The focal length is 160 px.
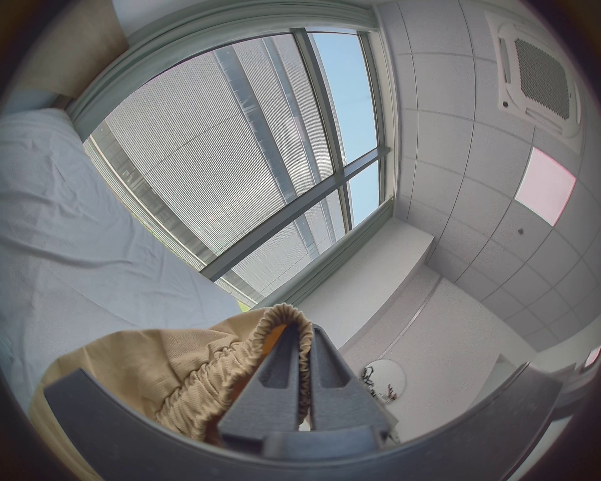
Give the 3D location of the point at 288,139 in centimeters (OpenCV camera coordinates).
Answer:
(-10.0, -84.6, 121.6)

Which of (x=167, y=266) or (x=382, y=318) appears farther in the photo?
(x=382, y=318)

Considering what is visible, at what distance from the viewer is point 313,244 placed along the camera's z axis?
1.941 m

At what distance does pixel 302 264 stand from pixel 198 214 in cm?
128.0

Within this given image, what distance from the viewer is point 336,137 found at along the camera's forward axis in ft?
4.600

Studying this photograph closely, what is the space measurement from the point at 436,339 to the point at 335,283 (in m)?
1.865

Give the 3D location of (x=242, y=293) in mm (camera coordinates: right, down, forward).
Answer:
(-602, 552, 1606)

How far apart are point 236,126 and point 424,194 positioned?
2334 mm

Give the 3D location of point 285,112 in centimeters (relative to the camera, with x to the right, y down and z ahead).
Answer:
(-12.0, -101.6, 107.7)

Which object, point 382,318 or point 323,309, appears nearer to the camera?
point 323,309

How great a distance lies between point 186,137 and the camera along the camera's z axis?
2.576 ft

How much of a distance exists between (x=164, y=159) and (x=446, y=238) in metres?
3.203

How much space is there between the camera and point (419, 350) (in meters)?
1.773

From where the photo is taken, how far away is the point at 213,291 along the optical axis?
3.805ft

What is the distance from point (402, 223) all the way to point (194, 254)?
9.639ft

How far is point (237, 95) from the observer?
82.3cm

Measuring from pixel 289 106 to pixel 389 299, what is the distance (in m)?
2.368

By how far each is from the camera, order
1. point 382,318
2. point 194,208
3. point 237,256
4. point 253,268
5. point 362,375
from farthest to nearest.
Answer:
point 382,318, point 362,375, point 253,268, point 237,256, point 194,208

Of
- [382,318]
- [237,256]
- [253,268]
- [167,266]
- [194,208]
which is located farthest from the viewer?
[382,318]

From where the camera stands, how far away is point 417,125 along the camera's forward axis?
4.350 feet

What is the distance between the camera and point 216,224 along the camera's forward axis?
47.49 inches

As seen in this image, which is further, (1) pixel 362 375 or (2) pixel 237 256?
(1) pixel 362 375

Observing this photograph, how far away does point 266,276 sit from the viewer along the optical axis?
67.32 inches
